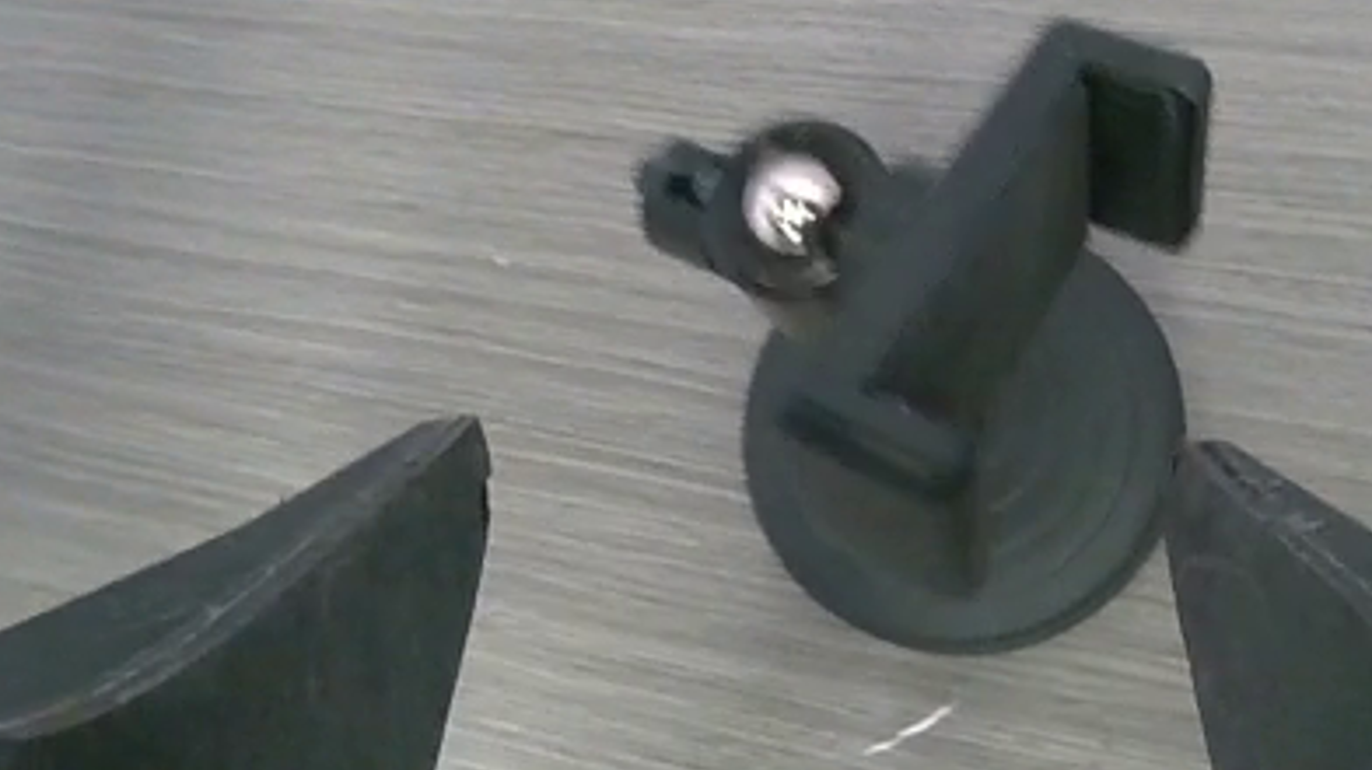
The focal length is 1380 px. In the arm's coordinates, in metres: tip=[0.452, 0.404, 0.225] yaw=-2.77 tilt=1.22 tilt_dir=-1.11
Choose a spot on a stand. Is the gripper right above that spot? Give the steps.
Stand: at (967, 390)
Spot straight below the gripper: (844, 496)
Offset right in the image ≈ 0.012 m
Offset up in the image ≈ 0.017 m
Image right, in the arm's axes = (cos(yaw), sin(yaw)) = (cos(-2.77), sin(-2.77)) = (-0.932, -0.363)
Image up, in the arm's axes = (-sin(yaw), cos(yaw)) = (0.363, -0.932)
Move = offset right · image right + offset up · image up = 0.012 · (-0.932, -0.363) + 0.017 · (0.363, -0.932) = (-0.005, -0.020) m
Goal = tip + move = (0.452, 0.404) + (-0.005, -0.020) = (0.447, 0.384) m
Length of the move = √((-0.005)² + (-0.020)²) = 0.021 m
Lined up (within 0.02 m)? 0.021 ≥ 0.02, so no
